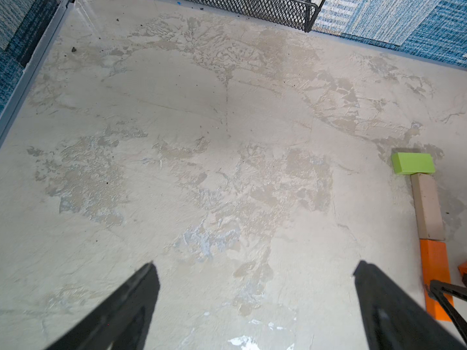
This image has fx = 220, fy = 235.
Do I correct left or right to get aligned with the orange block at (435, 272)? I'm going with right.
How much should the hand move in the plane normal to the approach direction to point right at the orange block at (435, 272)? Move the gripper 22.7 centimetres right and 17.7 centimetres down.
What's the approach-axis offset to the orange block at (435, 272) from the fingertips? 12.9 centimetres forward.
